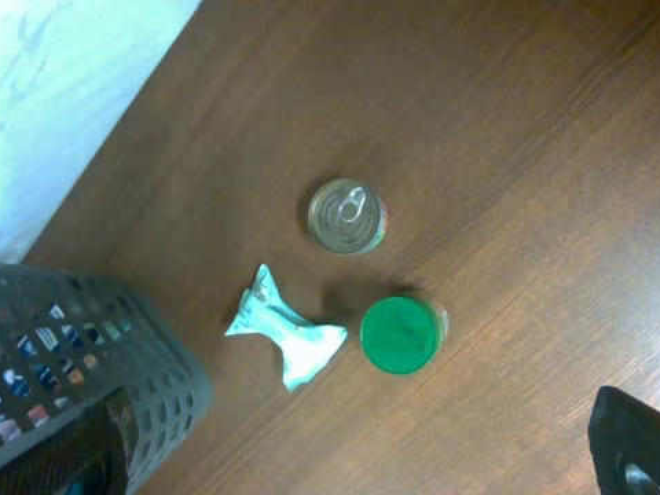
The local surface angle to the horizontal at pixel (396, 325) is 1 deg.
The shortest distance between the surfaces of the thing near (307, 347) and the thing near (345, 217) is 2.5 inches.
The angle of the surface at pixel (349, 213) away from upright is 87 deg.
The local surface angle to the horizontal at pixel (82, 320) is 83 deg.
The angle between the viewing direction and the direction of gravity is 22 deg.
